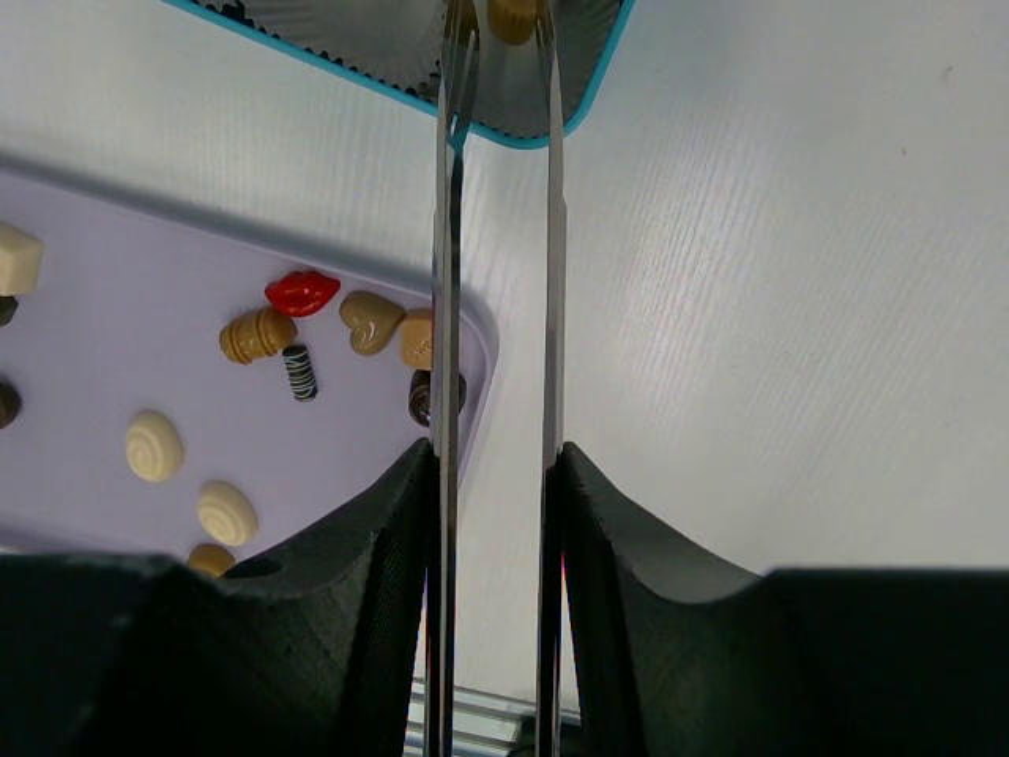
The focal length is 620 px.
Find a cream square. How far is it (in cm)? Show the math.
Position in the image: (19, 248)
Edges: (22, 232), (22, 294)
Span in the image = 294 - 232 = 62 px
Physical span ≈ 2.8 cm
Distance from the camera = focal length · physical span / span in the image = 620 · 2.8 / 62 = 28.0 cm
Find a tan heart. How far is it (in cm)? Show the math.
Position in the image: (372, 319)
Edges: (339, 307), (391, 336)
Span in the image = √((391 - 339)² + (336 - 307)²) = 60 px
Physical span ≈ 2.6 cm
Distance from the camera = focal length · physical span / span in the image = 620 · 2.6 / 60 = 26.9 cm
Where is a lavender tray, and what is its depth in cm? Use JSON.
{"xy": [114, 338], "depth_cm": 29.4}
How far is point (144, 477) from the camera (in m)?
0.32
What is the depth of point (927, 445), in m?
0.30
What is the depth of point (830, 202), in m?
0.25
